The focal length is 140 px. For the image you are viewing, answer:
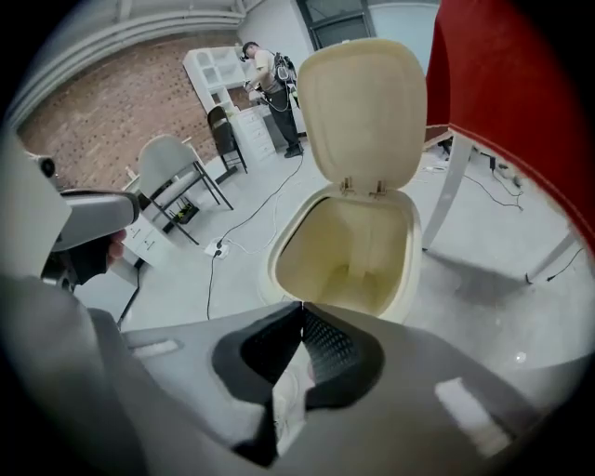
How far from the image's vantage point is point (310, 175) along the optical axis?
1182 millimetres

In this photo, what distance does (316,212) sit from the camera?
0.943 ft

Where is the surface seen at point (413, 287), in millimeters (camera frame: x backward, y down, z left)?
(-130, 60, -127)

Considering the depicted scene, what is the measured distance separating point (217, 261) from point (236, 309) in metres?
0.376

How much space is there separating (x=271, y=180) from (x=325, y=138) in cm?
124.3

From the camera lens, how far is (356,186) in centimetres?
25.4

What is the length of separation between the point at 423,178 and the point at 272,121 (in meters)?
2.387

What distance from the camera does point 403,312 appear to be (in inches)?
4.69

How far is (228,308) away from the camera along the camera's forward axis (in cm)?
58.7

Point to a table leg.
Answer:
(449, 187)

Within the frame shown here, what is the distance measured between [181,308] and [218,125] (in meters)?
2.042

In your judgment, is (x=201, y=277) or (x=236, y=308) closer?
(x=236, y=308)

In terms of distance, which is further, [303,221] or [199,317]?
[199,317]

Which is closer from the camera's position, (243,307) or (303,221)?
(303,221)

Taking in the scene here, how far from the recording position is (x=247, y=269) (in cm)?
70.8

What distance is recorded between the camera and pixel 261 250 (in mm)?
767

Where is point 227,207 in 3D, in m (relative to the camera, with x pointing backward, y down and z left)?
(-1.262, -0.265, 0.720)

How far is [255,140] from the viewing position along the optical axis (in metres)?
1.568
